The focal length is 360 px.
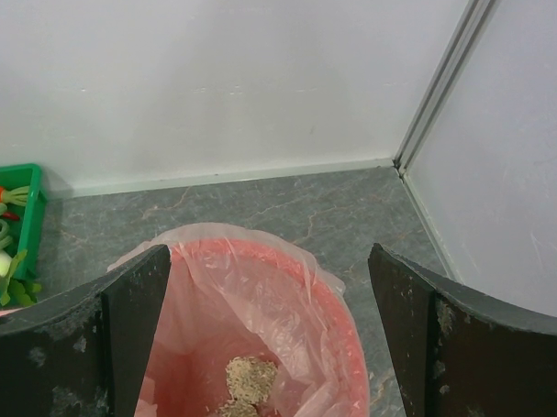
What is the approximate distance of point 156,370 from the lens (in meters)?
0.410

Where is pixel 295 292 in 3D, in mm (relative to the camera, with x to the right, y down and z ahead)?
(16, 84, 358)

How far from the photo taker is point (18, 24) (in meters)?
0.442

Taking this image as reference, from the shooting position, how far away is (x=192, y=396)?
1.501 feet

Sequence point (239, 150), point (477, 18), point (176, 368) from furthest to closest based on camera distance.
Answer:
point (239, 150), point (477, 18), point (176, 368)

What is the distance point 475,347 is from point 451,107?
2.115 ft

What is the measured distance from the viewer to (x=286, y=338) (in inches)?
14.69

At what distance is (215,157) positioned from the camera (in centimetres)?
68.4

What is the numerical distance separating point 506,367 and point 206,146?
2.081 feet

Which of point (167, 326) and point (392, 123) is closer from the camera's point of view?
point (167, 326)

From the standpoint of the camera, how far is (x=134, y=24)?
1.536 feet

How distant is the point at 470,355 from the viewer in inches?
2.99

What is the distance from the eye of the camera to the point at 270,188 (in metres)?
0.693

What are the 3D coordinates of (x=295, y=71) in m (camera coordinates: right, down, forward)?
(0.026, -0.218, 0.572)

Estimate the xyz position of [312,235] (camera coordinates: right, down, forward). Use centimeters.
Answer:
(6.0, 4.9, 63.4)

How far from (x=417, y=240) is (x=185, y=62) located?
0.488 m

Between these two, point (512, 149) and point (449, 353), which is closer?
point (449, 353)

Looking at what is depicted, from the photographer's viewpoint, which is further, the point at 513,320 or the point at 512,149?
the point at 512,149

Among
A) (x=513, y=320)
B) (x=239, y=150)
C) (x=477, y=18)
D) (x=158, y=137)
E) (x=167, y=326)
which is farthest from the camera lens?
(x=239, y=150)

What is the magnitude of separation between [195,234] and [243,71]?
1.003ft

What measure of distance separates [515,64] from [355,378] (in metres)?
0.470

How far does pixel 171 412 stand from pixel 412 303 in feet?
1.446

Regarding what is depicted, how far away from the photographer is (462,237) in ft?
2.097
